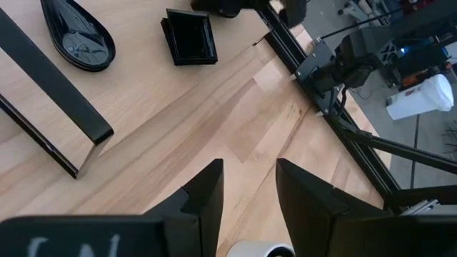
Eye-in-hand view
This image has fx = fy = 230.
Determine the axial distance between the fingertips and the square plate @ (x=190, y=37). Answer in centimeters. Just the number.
22.7
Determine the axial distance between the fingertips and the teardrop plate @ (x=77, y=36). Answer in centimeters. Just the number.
14.8
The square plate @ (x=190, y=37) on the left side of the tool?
yes
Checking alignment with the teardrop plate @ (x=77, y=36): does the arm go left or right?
left
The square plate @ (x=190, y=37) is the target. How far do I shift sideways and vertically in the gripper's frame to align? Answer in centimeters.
left 6.3, then up 6.7
